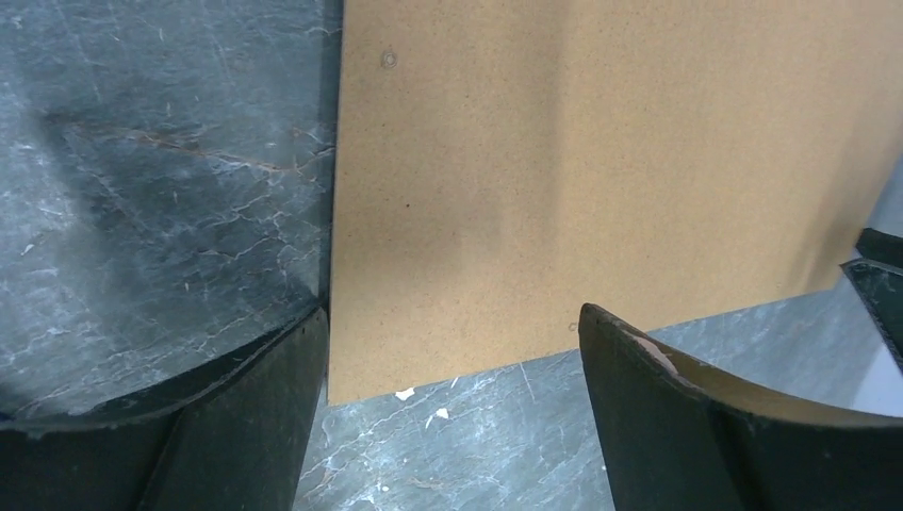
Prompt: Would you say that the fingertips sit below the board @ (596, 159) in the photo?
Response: yep

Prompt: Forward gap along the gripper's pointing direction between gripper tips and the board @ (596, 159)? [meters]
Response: 0.067 meters

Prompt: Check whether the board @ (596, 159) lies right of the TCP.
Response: yep

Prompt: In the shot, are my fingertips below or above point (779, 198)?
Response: below

